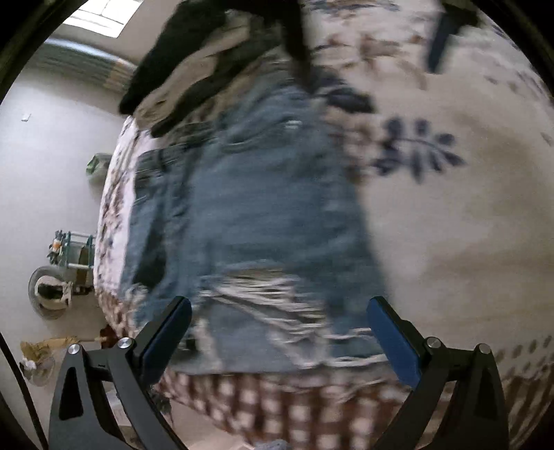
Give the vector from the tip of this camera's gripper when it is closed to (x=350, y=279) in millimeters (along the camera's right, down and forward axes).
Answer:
(54, -1, 21)

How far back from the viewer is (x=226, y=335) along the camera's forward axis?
198mm

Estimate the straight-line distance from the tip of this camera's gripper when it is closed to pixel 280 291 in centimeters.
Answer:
5.1

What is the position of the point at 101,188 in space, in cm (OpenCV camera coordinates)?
(-168.4, -44.0, 146.6)

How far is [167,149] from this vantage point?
0.329 m

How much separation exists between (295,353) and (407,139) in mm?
208

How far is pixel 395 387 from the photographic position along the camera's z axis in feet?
0.391

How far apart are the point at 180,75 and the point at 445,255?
0.450m

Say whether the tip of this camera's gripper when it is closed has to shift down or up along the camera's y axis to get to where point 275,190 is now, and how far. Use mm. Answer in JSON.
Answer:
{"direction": "up", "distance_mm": 76}

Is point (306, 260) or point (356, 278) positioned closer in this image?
point (356, 278)

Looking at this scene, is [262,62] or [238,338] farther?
[262,62]

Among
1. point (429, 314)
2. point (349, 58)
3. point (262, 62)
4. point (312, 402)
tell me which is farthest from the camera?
point (262, 62)

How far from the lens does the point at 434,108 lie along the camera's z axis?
0.127 metres

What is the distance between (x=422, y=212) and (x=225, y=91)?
33.9cm

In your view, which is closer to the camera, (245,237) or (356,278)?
(356,278)

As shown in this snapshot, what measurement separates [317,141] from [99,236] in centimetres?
95.1

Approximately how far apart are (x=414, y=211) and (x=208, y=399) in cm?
32.8

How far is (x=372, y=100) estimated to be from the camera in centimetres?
16.1

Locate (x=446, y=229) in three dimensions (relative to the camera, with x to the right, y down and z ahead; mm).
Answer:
(122, -4, 121)

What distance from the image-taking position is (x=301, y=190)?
181 millimetres

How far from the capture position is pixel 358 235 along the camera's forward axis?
0.154m

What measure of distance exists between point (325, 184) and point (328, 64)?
0.542ft

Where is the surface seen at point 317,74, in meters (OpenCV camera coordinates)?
(0.045, -0.189, 0.198)

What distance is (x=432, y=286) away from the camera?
0.122 meters

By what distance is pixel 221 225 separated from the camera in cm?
22.2

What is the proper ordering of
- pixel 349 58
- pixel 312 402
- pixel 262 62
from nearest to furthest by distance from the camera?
pixel 312 402
pixel 349 58
pixel 262 62

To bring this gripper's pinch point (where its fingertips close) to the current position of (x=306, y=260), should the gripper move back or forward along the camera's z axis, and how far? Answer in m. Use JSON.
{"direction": "forward", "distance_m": 0.040}
